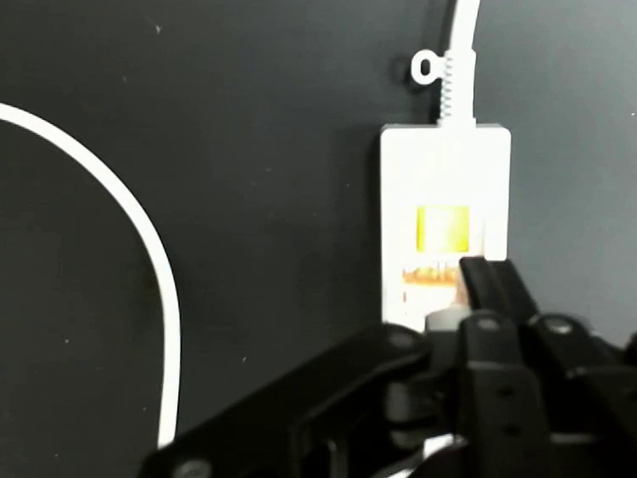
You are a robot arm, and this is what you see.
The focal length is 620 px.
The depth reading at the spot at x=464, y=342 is 120 mm.
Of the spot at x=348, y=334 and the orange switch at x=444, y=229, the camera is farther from the spot at x=348, y=334.
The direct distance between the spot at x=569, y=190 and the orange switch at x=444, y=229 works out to 69 mm.
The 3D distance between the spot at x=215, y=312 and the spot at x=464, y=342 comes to 198 mm.
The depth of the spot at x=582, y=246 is 274 mm.
